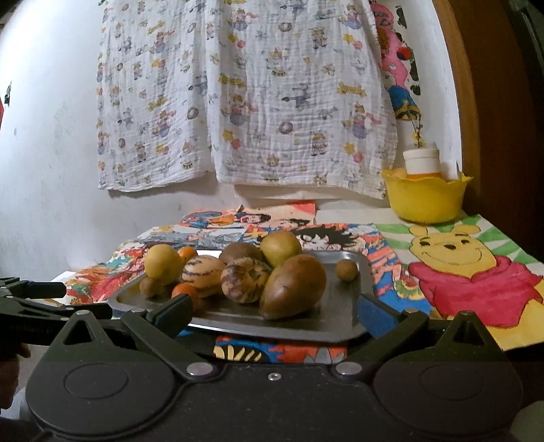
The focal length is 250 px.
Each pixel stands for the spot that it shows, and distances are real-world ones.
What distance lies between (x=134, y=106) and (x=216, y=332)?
789 millimetres

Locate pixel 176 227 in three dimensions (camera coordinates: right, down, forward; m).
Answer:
(-0.238, -0.017, 0.583)

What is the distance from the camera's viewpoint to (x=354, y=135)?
1.829 feet

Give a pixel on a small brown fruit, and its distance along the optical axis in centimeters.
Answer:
(346,270), 28.9 centimeters

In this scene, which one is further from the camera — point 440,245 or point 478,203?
point 478,203

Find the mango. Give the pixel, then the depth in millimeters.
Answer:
(293, 286), 222 millimeters

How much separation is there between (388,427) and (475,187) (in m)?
0.596

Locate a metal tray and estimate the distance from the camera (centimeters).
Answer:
(340,322), 21.5 centimeters

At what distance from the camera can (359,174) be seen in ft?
1.912

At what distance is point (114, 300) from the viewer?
257 millimetres

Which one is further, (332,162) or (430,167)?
(332,162)

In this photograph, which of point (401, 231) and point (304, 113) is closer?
point (401, 231)

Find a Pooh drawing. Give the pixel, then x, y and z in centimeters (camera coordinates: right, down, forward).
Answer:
(469, 272), at (26.0, 5.1, 26.7)

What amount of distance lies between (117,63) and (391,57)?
883mm

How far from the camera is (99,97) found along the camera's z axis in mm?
673

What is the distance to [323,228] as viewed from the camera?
0.498 meters

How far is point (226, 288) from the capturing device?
0.830 ft

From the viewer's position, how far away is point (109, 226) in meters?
0.858

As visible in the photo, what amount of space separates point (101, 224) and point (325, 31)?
104.0cm

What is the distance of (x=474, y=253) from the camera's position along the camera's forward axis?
30.9 cm

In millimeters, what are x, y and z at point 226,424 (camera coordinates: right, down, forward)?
(-9, 36, 38)

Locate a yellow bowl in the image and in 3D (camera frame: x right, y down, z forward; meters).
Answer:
(424,197), at (0.281, -0.070, 0.418)
